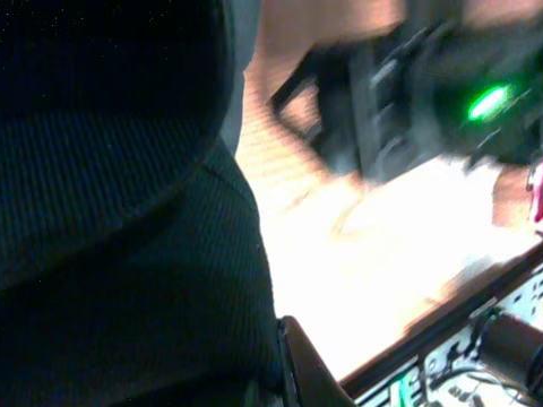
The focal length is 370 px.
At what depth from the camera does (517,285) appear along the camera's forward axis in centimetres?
43.6

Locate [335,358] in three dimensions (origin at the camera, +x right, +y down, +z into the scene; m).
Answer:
(0.060, 0.147, 0.346)

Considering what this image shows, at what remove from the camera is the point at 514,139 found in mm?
133

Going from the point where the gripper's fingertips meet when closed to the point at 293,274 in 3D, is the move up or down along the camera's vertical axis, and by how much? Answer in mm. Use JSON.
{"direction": "down", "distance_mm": 24}

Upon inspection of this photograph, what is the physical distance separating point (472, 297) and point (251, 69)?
372 mm

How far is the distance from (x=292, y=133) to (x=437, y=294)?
0.952 ft

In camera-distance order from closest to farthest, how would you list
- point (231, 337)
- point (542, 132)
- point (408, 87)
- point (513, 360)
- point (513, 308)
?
point (231, 337), point (542, 132), point (408, 87), point (513, 360), point (513, 308)

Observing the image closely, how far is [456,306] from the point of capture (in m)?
0.42

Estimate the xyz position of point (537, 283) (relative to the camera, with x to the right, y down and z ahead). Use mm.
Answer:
(335, 100, 458)

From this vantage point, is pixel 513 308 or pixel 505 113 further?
pixel 513 308

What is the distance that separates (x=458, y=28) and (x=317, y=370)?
0.462 feet

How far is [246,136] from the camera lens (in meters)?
0.25

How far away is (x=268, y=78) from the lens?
0.25 metres

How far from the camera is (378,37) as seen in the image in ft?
0.50

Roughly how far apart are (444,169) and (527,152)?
0.779 feet

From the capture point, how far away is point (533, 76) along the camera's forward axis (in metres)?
0.12

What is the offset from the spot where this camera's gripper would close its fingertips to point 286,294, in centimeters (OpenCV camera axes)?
(1.4, 4.0, 20.5)

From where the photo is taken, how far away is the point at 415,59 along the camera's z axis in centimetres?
15.1

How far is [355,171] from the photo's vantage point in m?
0.17

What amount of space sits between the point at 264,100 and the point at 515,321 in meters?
0.36

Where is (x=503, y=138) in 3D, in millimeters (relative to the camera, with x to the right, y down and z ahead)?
(86, -24, 136)

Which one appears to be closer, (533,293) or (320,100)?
(320,100)

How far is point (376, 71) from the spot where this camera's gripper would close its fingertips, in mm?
114

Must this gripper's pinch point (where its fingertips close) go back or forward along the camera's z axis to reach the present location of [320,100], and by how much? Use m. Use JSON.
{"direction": "forward", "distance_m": 0.074}

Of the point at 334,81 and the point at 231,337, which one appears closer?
the point at 231,337

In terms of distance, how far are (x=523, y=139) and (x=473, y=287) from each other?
0.36m

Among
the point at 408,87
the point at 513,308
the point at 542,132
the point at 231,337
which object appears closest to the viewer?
the point at 231,337
